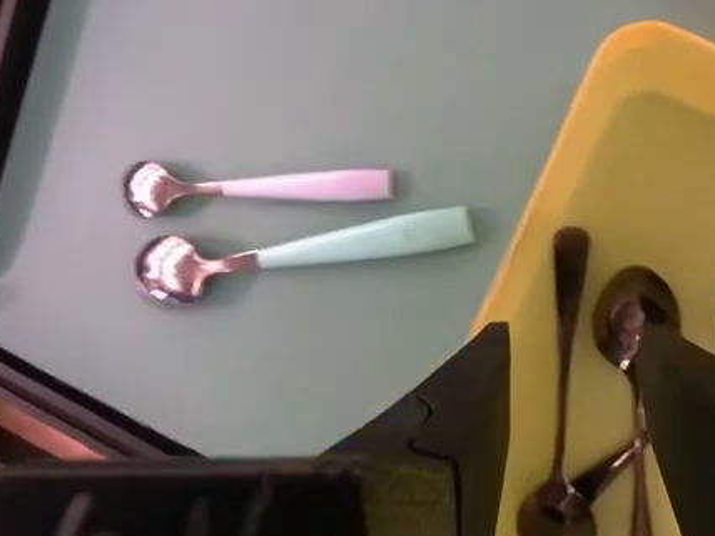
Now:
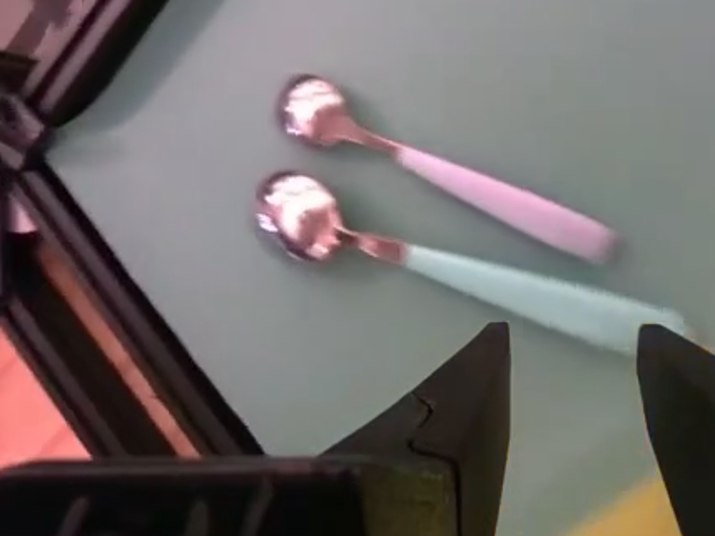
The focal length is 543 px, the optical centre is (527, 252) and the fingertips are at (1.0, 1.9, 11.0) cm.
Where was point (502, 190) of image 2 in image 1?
[302, 180]
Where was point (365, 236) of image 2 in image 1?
[224, 260]
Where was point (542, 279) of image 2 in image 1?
[359, 226]
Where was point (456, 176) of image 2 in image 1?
[267, 185]
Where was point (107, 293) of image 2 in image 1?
[57, 408]
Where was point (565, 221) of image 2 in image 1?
[356, 178]
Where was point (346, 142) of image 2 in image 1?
[180, 198]
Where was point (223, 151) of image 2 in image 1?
[97, 252]
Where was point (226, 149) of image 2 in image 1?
[99, 249]
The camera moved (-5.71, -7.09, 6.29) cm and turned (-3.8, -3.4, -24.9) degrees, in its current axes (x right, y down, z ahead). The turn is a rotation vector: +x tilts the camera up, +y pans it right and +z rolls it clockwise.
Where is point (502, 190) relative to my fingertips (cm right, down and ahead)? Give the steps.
Match in image 1: (302, 180)
Lens distortion: small
Corrected for the turn = (302, 180) rotated by (3.8, 3.4, 24.9) degrees = (393, 65)
Disparity in y = 65 - 190 = -125 px
Pixels from centre = 65 - 252 = -187 px
Depth = (focal length * move down - pixels from centre * move ahead) / disparity = (543 * (-7.09) - (-187) * 6.29) / (-125) = (-3849.87 - (-1176.23)) / (-125) = -2673.64 / (-125) = 21.4 cm
Right of the camera = (x - centre x) * depth / focal length = (502 - 527) * 21.4 / 543 = -1.0 cm
Down from the camera = (y - centre y) * depth / focal length = (190 - 252) * 21.4 / 543 = -2.4 cm
Offset = (right, down, depth) - fingertips = (-1.0, -2.4, 21.4) - (1.0, 1.9, 11.0) = (-2.0, -4.3, 10.4) cm
Is that point where the fingertips would close? no
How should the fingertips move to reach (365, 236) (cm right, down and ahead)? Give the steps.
Match in image 1: (224, 260)
Lens distortion: small
Corrected for the turn = (224, 260) rotated by (3.8, 3.4, 24.9) degrees = (293, 106)
Disparity in y = 106 - 236 = -130 px
Pixels from centre = 106 - 252 = -146 px
Depth = (focal length * move down - pixels from centre * move ahead) / disparity = (543 * (-7.09) - (-146) * 6.29) / (-130) = (-3849.87 - (-918.34)) / (-130) = -2931.53 / (-130) = 22.6 cm
Right of the camera = (x - centre x) * depth / focal length = (365 - 527) * 22.6 / 543 = -6.7 cm
Down from the camera = (y - centre y) * depth / focal length = (236 - 252) * 22.6 / 543 = -0.7 cm
Offset = (right, down, depth) - fingertips = (-6.7, -0.7, 22.6) - (1.0, 1.9, 11.0) = (-7.7, -2.6, 11.6) cm
Is that point where the fingertips would close? no
